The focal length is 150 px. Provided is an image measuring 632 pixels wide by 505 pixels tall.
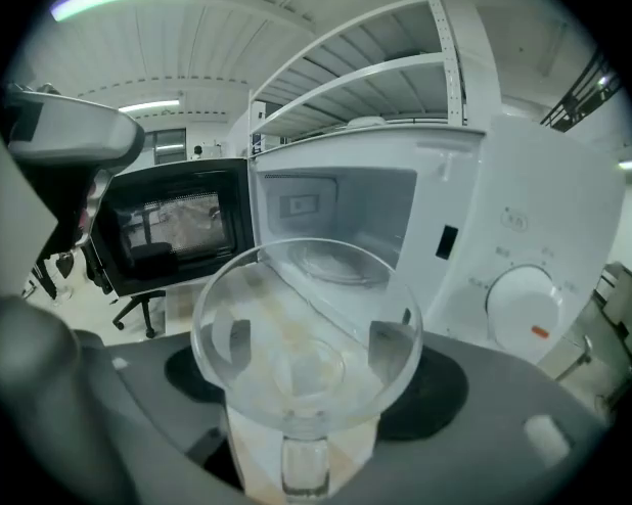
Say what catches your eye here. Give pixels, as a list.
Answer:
- clear cup (305, 342)

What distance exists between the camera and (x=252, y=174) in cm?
26.6

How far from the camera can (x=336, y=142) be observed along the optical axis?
125 millimetres

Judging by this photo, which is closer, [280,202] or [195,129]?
[280,202]

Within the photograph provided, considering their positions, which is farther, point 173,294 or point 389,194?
point 389,194

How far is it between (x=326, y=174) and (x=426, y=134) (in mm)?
341

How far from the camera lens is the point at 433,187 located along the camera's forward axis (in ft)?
0.28

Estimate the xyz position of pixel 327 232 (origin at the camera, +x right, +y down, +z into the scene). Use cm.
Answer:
(3.5, -6.0, 46.1)

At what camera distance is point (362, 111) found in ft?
3.01

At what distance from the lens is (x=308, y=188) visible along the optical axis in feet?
1.28

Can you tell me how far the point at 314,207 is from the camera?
1.431 ft

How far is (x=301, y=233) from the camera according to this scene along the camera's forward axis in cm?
41.9

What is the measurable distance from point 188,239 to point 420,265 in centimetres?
37.3

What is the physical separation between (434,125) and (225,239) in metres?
0.36

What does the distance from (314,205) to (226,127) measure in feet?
16.01

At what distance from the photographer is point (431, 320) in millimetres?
95

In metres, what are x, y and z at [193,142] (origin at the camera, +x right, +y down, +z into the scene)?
(-3.208, -2.867, 2.862)
